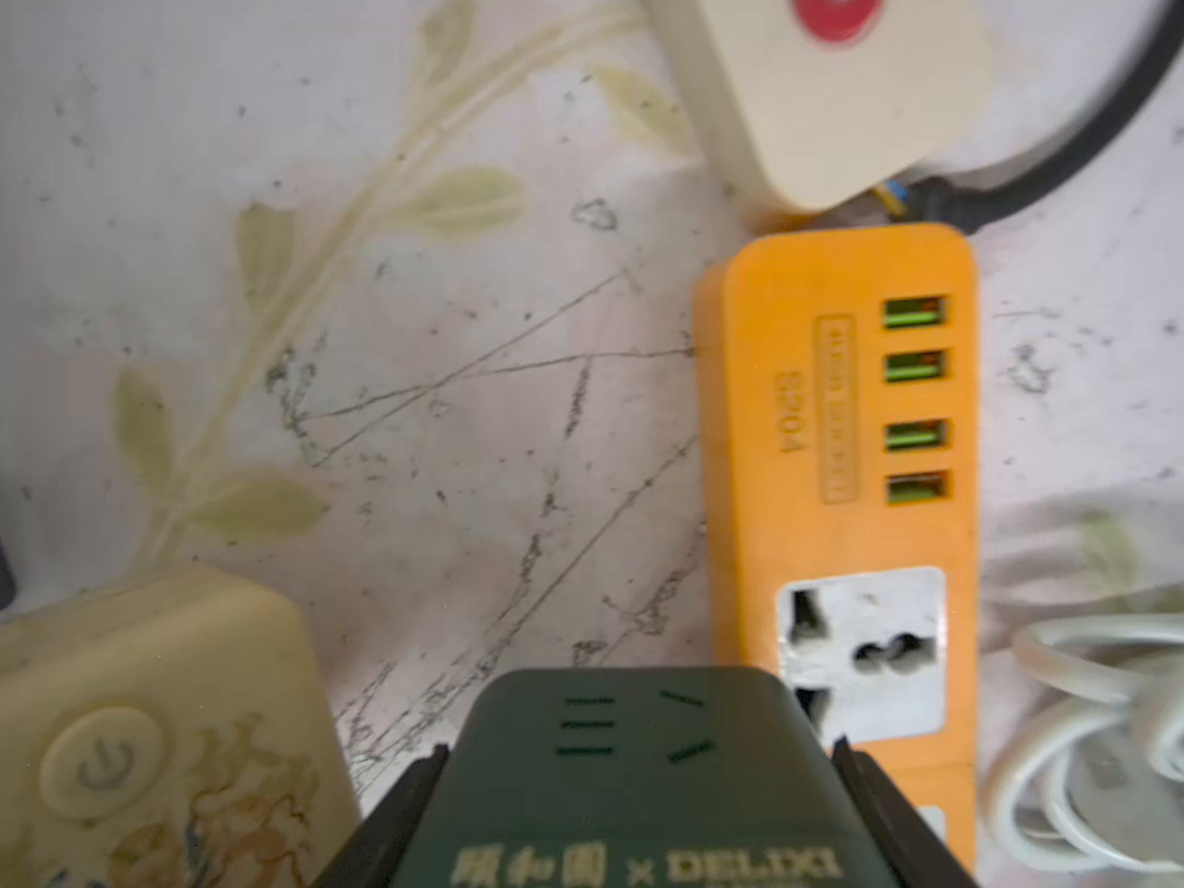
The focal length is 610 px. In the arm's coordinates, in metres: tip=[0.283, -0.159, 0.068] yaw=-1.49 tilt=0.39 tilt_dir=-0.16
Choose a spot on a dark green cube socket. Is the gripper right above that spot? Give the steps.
Dark green cube socket: at (628, 866)
Where the gripper would land: (618, 646)
Error right in the image ≈ -0.005 m
Error up in the image ≈ 0.014 m, ignoring height (the point only appears below the landing spot because of the viewpoint)
Image right, in the arm's axes = (cos(yaw), sin(yaw)) = (cos(-1.49), sin(-1.49)) = (0.081, -0.997)
Image up, in the arm's axes = (-sin(yaw), cos(yaw)) = (0.997, 0.081)
Move = error right × image right + error up × image up = -0.005 × (0.081, -0.997) + 0.014 × (0.997, 0.081) = (0.014, 0.006) m
New position = tip + move = (0.283, -0.159) + (0.014, 0.006) = (0.297, -0.153) m
Length of the move = √(0.014² + 0.006²) = 0.015 m
Lined up (within 0.02 m)? 0.015 < 0.02, so yes
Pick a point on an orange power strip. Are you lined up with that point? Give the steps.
Orange power strip: at (833, 449)
Where the gripper would land: (618, 646)
Error right in the image ≈ 0.039 m
Error up in the image ≈ 0.049 m
Image right, in the arm's axes = (cos(yaw), sin(yaw)) = (cos(-1.49), sin(-1.49)) = (0.081, -0.997)
Image up, in the arm's axes = (-sin(yaw), cos(yaw)) = (0.997, 0.081)
Move = error right × image right + error up × image up = 0.039 × (0.081, -0.997) + 0.049 × (0.997, 0.081) = (0.052, -0.035) m
New position = tip + move = (0.283, -0.159) + (0.052, -0.035) = (0.335, -0.194) m
Length of the move = √(0.052² + (-0.035)²) = 0.063 m
Lined up (within 0.02 m)? 0.063 ≥ 0.02, so no
